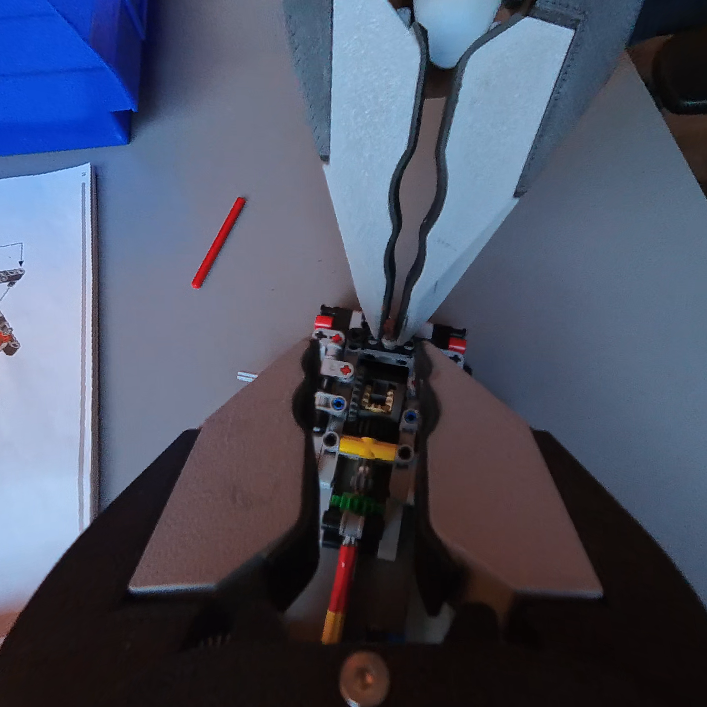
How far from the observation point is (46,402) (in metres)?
0.213

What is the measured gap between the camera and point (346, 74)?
0.125m

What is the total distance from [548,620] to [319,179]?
0.261 meters

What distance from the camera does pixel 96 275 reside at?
0.800ft

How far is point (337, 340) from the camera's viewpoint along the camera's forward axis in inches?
7.81

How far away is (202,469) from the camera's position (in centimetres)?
8.3

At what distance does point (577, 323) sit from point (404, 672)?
0.219 metres

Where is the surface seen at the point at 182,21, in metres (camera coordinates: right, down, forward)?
(-0.121, -0.235, 0.328)

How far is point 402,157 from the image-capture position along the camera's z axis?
13.1 centimetres

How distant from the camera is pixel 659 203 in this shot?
25.5 centimetres

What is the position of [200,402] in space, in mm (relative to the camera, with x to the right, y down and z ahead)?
(-77, 26, 215)

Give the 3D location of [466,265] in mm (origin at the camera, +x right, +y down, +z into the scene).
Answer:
(39, -29, 146)

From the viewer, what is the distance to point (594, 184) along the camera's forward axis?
262 mm

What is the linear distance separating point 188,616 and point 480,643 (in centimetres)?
4.1

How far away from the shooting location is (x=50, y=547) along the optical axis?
18.6 cm
